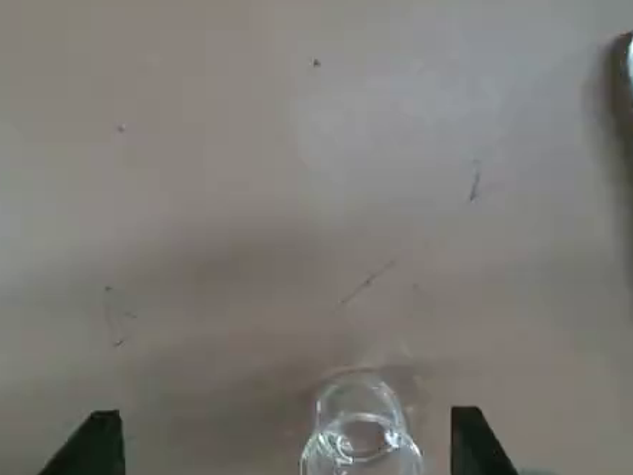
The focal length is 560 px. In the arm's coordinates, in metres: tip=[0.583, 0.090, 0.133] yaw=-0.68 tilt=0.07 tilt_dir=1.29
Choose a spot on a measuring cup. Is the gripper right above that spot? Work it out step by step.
Measuring cup: pixel (360, 464)
Going straight down, the gripper lands at: (313, 312)
Error right in the image ~ 0.024 m
Error up in the image ~ -0.080 m
Image right, in the arm's axes = (cos(yaw), sin(yaw)) = (cos(-0.68), sin(-0.68)) = (0.778, -0.629)
Image up, in the arm's axes = (-sin(yaw), cos(yaw)) = (0.629, 0.778)
Move = error right * image right + error up * image up = 0.024 * (0.778, -0.629) + (-0.080) * (0.629, 0.778) = (-0.032, -0.077) m
New position = tip + move = (0.583, 0.090) + (-0.032, -0.077) = (0.551, 0.013) m
Length of the move = sqrt((-0.032)**2 + (-0.077)**2) = 0.083 m
Lined up (within 0.02 m)? 0.083 >= 0.02, so no
